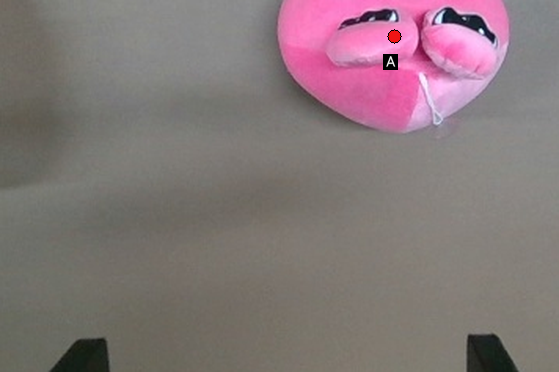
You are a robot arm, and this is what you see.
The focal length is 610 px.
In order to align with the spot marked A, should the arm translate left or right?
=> Right
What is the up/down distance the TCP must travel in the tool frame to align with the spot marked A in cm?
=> 9.0 centimeters up
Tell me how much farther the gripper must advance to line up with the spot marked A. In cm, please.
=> 24.2 centimeters
